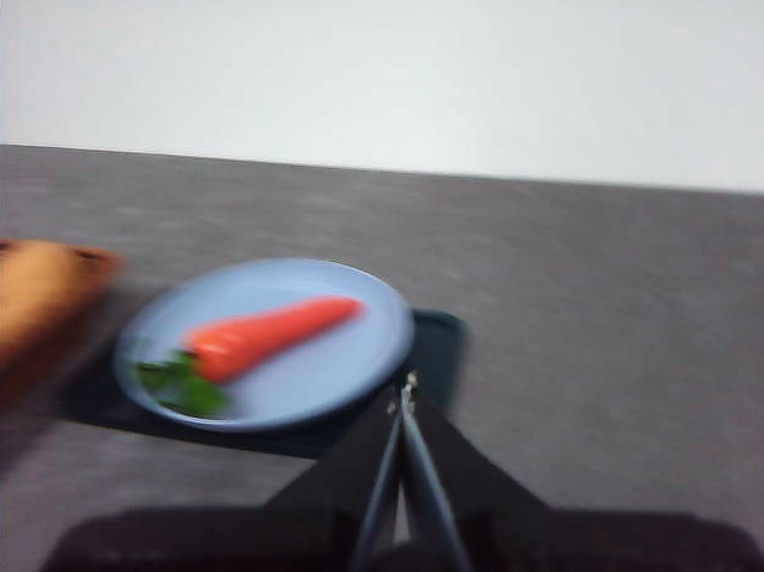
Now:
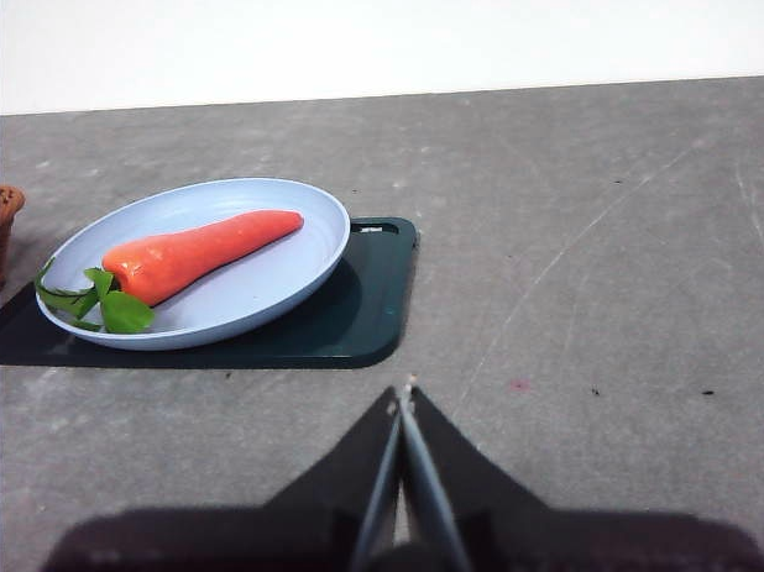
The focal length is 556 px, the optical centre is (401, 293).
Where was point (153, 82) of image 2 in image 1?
[235, 138]
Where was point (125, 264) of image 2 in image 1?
[202, 346]
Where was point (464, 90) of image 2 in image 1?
[524, 178]
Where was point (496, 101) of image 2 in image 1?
[554, 194]
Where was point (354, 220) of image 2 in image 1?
[409, 312]
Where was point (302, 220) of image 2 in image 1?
[360, 308]
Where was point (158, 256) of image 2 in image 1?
[232, 339]
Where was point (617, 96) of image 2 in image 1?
[674, 204]
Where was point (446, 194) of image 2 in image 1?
[499, 293]
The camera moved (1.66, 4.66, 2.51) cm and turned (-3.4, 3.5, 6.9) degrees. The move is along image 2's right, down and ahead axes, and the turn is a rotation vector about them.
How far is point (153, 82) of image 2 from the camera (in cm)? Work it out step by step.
Match in image 1: (235, 138)
Lens distortion: small
With the camera's turn undone = (235, 138) rotated by (3.4, -3.5, -6.9) degrees = (174, 122)
Shift in y = 122 − 82 = 40 px
Pixels from centre = 122 − 293 = -171 px
Depth = (focal length × move down − pixels from centre × move ahead) / shift = (556 × 4.66 − (-171) × 2.51) / 40 = (2590.96 − (-429.21)) / 40 = 3020.17 / 40 = 75.5 cm
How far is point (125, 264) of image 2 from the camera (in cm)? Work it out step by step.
Match in image 1: (202, 346)
Lens distortion: small
With the camera's turn undone = (202, 346) rotated by (3.4, -3.5, -6.9) degrees = (170, 340)
Shift in y = 340 − 264 = 76 px
Pixels from centre = 340 − 293 = 47 px
Depth = (focal length × move down − pixels from centre × move ahead) / shift = (556 × 4.66 − 47 × 2.51) / 76 = (2590.96 − 117.97) / 76 = 2472.99 / 76 = 32.5 cm
